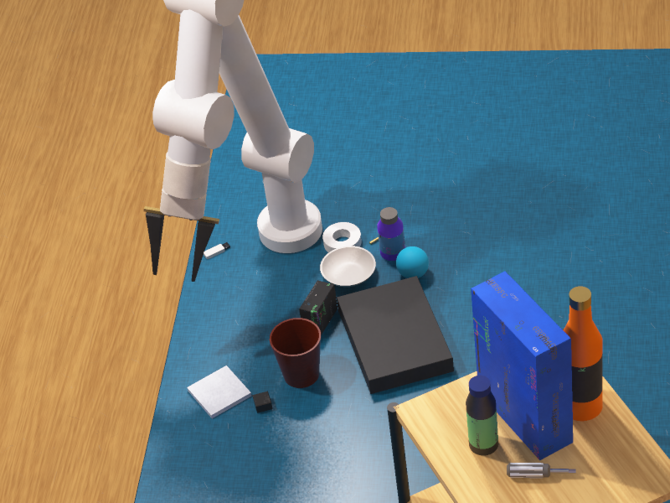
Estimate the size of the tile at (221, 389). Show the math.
Actual span ~ 7.6 cm
Edge pixels: (199, 402), (239, 380)
Span in pixels = sqrt((239 - 199)**2 + (402 - 380)**2) = 46 px
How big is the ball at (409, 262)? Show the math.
Actual span ~ 5.5 cm
Edge pixels: (396, 262), (428, 262)
Span in pixels = 428 - 396 = 32 px
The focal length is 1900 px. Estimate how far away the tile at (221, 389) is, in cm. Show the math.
Distance from the camera = focal length * actual span / span in pixels = 1900 * 7.6 / 46 = 313.9 cm
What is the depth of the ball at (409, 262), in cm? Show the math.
Distance from the camera = focal length * actual span / span in pixels = 1900 * 5.5 / 32 = 326.6 cm
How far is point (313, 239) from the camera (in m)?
3.364
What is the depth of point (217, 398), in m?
3.126
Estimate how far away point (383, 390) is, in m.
3.112
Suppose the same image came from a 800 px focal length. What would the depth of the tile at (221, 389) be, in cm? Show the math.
Distance from the camera = focal length * actual span / span in pixels = 800 * 7.6 / 46 = 132.2 cm
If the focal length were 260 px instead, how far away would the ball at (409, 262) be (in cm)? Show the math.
Distance from the camera = focal length * actual span / span in pixels = 260 * 5.5 / 32 = 44.7 cm
